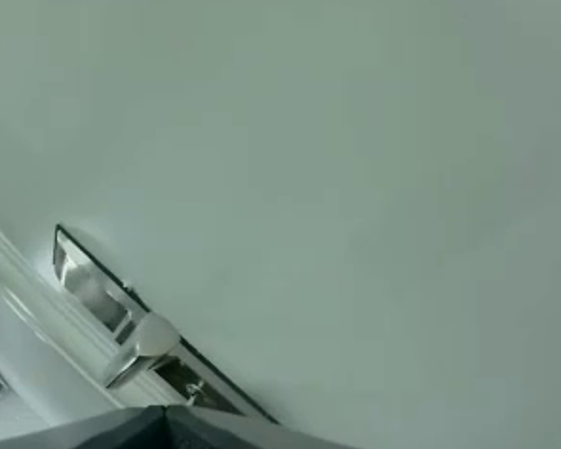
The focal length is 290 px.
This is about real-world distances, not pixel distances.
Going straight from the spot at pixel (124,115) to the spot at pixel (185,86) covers 4.8 cm.
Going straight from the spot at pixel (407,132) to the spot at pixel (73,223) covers 26.5 cm.
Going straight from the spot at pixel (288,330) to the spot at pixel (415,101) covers 16.2 cm.
